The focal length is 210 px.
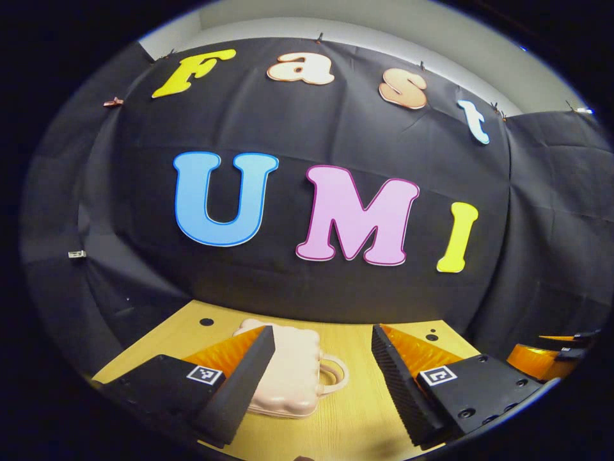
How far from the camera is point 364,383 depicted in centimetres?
41.4

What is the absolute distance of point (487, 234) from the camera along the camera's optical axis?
651 millimetres

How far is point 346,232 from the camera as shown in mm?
600

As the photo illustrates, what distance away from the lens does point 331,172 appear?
22.56 inches

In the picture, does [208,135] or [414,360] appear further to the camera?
[208,135]

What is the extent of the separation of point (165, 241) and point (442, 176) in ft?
3.296

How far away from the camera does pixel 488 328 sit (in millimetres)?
613

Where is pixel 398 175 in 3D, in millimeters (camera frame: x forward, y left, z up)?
(595, -288, 203)

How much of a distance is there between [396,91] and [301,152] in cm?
49.3

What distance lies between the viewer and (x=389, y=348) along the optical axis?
0.098 metres

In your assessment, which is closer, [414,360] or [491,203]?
[414,360]

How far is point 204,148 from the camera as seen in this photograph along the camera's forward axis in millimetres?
541

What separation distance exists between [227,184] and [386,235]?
512 millimetres

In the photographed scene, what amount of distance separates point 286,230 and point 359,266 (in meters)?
0.262

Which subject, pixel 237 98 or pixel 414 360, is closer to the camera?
pixel 414 360

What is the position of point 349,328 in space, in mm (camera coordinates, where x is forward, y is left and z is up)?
(727, -159, -443)

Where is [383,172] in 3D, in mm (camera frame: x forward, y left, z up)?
(591, -233, 206)

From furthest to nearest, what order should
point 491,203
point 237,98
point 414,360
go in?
point 491,203 → point 237,98 → point 414,360

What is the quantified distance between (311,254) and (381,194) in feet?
0.963

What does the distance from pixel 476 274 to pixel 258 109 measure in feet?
3.703

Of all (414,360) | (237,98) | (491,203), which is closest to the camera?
(414,360)

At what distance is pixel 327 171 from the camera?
573 mm

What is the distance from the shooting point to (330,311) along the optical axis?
69.7cm
